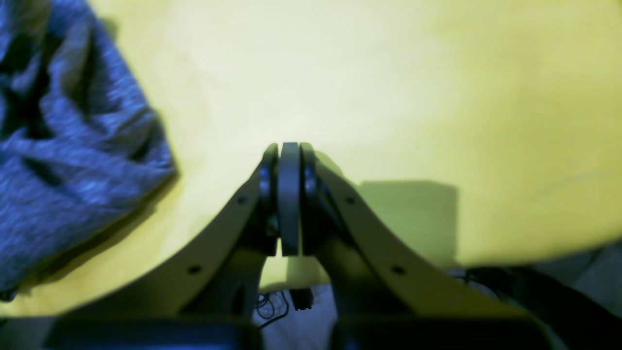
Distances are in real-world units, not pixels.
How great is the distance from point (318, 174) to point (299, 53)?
6.0cm

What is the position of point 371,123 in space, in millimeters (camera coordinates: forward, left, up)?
(121, -27, 24)

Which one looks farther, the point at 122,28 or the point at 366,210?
the point at 122,28

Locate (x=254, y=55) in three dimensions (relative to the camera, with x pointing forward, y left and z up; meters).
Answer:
(0.126, 0.027, 0.057)

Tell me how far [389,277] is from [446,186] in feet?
0.25

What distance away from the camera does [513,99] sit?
10.8 centimetres

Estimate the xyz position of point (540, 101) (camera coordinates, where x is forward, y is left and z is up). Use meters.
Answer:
(0.106, -0.092, 0.030)

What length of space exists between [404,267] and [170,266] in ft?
0.17

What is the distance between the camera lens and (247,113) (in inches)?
5.17

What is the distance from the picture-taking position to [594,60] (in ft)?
0.33

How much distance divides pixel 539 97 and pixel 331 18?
92 millimetres

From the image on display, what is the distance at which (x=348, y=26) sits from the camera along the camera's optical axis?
116 millimetres

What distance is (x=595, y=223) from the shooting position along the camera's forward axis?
10.8 centimetres

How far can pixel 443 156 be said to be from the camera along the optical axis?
0.12 metres

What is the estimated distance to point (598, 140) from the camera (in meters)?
0.10

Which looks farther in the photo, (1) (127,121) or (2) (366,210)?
(1) (127,121)

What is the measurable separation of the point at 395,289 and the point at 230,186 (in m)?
0.11

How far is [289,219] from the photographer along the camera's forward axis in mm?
98

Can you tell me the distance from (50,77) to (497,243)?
237mm

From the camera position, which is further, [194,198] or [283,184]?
[194,198]

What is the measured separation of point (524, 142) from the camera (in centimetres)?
11.0
